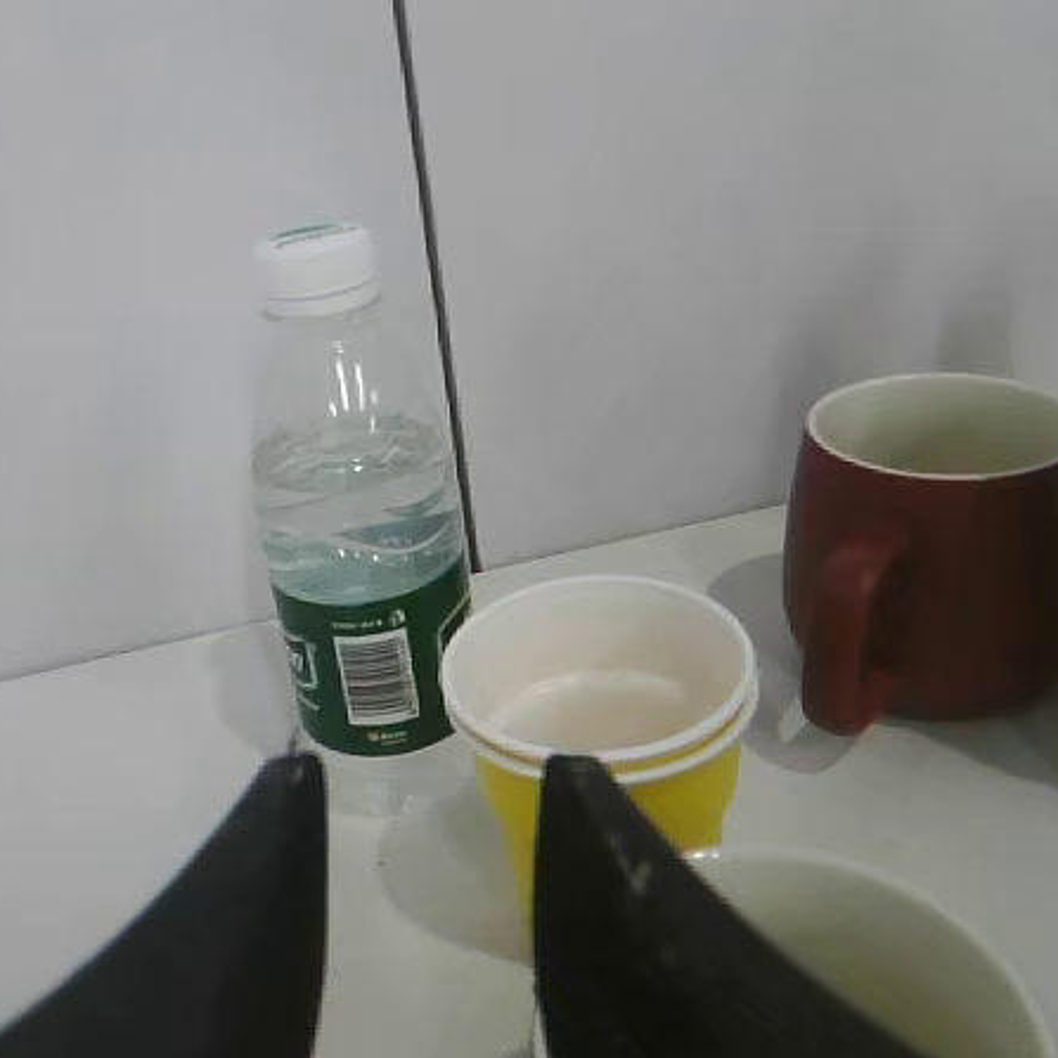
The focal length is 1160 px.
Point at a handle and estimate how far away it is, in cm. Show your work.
Pixel: (843, 687)
Edge pixels: (843, 732), (860, 536)
Size in the image = √((860 − 843)² + (732 − 536)²) = 197 px
Actual size ≈ 5.5 cm
Depth = focal length × actual size / size in the image = 1160 × 5.5 / 197 = 32.4 cm
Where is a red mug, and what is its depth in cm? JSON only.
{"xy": [938, 543], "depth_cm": 32.6}
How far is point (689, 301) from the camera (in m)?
0.452
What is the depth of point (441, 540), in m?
0.328
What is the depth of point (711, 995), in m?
0.076
